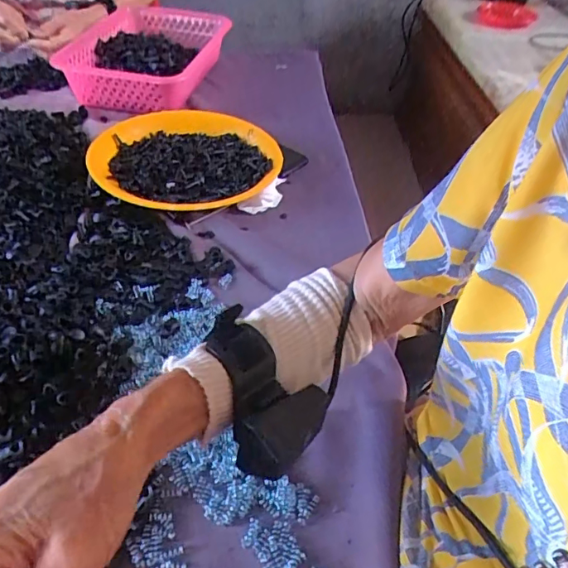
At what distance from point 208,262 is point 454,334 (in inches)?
11.91

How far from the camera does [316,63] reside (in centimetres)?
102.3

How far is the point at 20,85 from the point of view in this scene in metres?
0.86

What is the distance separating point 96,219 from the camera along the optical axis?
56.9 centimetres

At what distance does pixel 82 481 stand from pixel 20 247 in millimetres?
400

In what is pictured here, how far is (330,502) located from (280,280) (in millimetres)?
251

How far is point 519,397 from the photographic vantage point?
28.5 centimetres

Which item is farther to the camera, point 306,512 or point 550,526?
point 306,512

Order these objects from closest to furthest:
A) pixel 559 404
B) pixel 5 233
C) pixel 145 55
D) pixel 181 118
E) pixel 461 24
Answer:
1. pixel 559 404
2. pixel 5 233
3. pixel 181 118
4. pixel 145 55
5. pixel 461 24

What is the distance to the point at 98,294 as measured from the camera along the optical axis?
0.50 meters

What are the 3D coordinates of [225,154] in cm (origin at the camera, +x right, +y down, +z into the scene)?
(-8.0, -17.8, 68.2)

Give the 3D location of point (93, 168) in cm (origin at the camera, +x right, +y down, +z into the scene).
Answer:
(-23.7, -14.4, 62.0)

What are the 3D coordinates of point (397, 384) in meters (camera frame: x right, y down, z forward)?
(0.102, 0.091, 0.447)

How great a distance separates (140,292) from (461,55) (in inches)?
47.76

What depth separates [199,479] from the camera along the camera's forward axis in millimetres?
382

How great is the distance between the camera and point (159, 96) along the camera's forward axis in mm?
770

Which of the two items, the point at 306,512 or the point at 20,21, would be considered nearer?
the point at 306,512

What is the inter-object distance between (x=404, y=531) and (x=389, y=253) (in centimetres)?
19.5

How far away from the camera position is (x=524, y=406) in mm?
279

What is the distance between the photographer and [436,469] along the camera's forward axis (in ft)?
1.23

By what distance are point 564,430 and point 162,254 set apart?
43.1 cm

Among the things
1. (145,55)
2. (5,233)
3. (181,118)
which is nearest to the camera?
(5,233)

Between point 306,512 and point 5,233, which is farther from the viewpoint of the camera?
point 5,233
